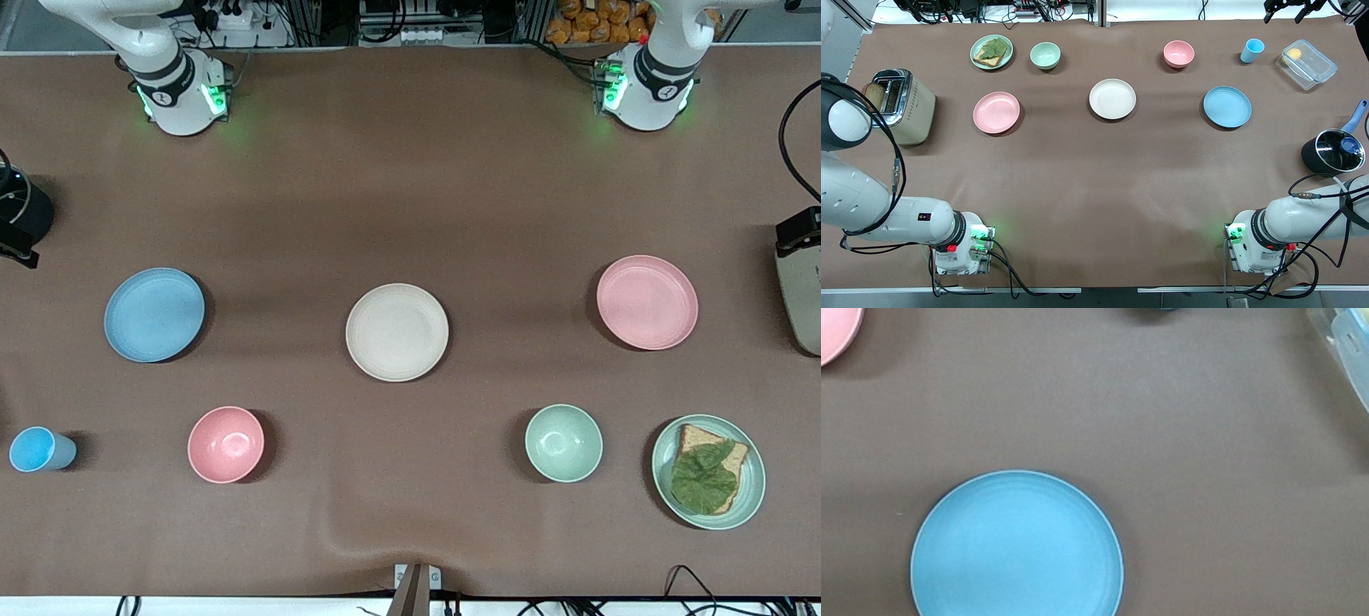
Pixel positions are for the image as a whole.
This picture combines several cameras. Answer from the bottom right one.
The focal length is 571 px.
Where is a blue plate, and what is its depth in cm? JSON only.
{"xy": [1017, 571], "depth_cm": 55.1}
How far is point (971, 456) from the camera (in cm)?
53.9
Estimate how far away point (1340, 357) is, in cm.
48.3
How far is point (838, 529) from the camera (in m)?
0.55
